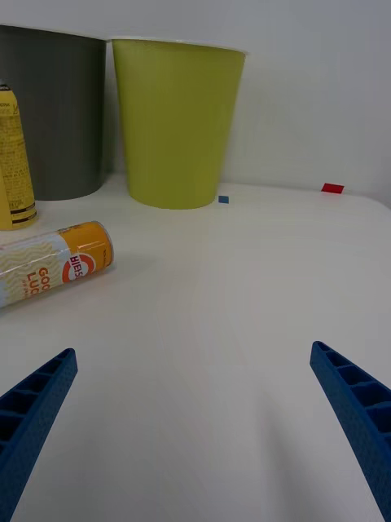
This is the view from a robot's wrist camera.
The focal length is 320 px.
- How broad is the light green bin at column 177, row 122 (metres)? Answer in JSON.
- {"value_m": 0.169}
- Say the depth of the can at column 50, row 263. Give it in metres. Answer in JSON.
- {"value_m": 0.291}
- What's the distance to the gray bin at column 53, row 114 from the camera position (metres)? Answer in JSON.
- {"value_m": 0.439}
